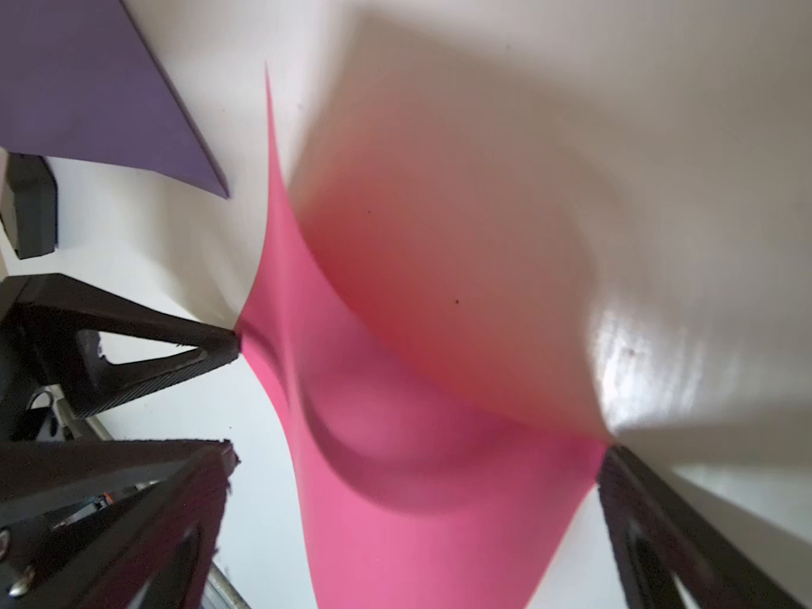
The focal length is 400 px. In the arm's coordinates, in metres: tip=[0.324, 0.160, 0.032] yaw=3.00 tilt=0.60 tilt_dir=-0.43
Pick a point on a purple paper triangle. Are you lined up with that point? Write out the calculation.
Purple paper triangle: at (69, 67)
Going straight down, the gripper lands at: (459, 410)
Gap right in the picture ≈ -0.199 m
Gap up in the picture ≈ 0.096 m
Picture right, in the arm's axes = (cos(yaw), sin(yaw)) = (cos(3.00), sin(3.00)) = (-0.990, 0.141)
Picture up, in the arm's axes = (-sin(yaw), cos(yaw)) = (-0.141, -0.990)
Move = gap right × picture right + gap up × picture up = -0.199 × (-0.990, 0.141) + 0.096 × (-0.141, -0.990) = (0.183, -0.123) m
Target = tip + move = (0.324, 0.160) + (0.183, -0.123) = (0.507, 0.037) m
Length of the move = √(0.183² + (-0.123)²) = 0.220 m
Lined up (within 0.02 m)? 0.220 ≥ 0.02, so no
